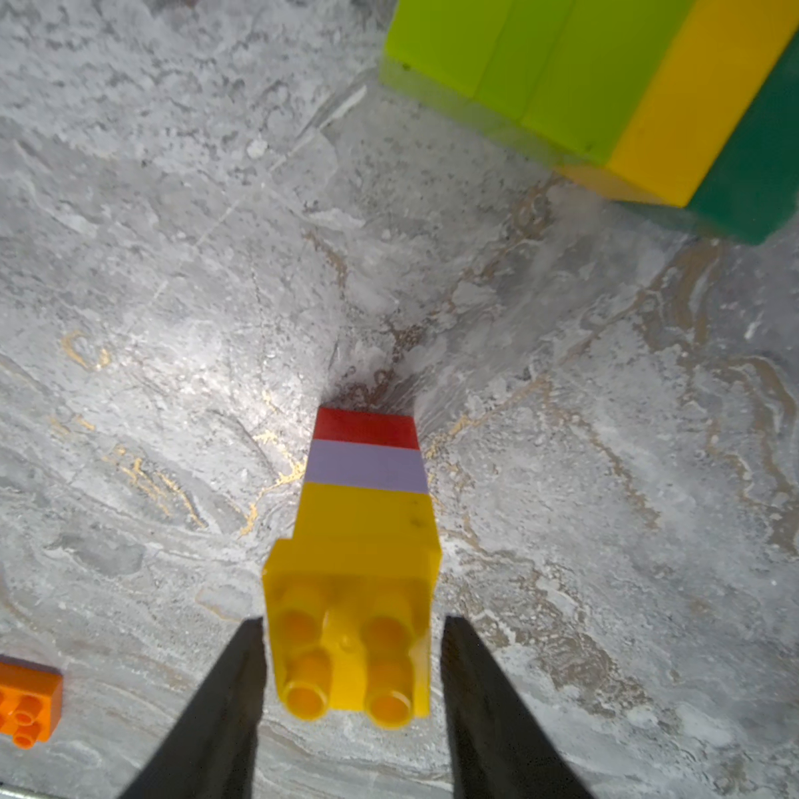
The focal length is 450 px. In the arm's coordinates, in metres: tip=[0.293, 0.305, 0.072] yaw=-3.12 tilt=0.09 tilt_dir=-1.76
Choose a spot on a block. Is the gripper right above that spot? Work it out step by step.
Block: pixel (636, 90)
Spot straight below the gripper: (361, 645)
Gap right in the picture ~ 0.052 m
Gap up in the picture ~ 0.101 m
Picture right, in the arm's axes = (cos(yaw), sin(yaw)) = (cos(-3.12), sin(-3.12)) = (-1.000, -0.022)
Picture up, in the arm's axes = (-sin(yaw), cos(yaw)) = (0.022, -1.000)
Move = gap right * picture right + gap up * picture up = 0.052 * (-1.000, -0.022) + 0.101 * (0.022, -1.000) = (-0.050, -0.102) m
Goal = tip + move = (0.293, 0.305) + (-0.050, -0.102) = (0.243, 0.203) m
Distance to move = sqrt((-0.050)**2 + (-0.102)**2) = 0.114 m
Lined up (within 0.02 m)? 0.114 >= 0.02, so no
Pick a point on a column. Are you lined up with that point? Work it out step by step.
Column: pixel (365, 498)
Spot straight below the gripper: (361, 645)
Gap right in the picture ~ 0.001 m
Gap up in the picture ~ 0.022 m
Picture right, in the arm's axes = (cos(yaw), sin(yaw)) = (cos(-3.12), sin(-3.12)) = (-1.000, -0.022)
Picture up, in the arm's axes = (-sin(yaw), cos(yaw)) = (0.022, -1.000)
Move = gap right * picture right + gap up * picture up = 0.001 * (-1.000, -0.022) + 0.022 * (0.022, -1.000) = (-0.001, -0.022) m
Goal = tip + move = (0.293, 0.305) + (-0.001, -0.022) = (0.292, 0.283) m
Distance to move = sqrt((-0.001)**2 + (-0.022)**2) = 0.022 m
Lined up (within 0.02 m)? 0.022 >= 0.02, so no
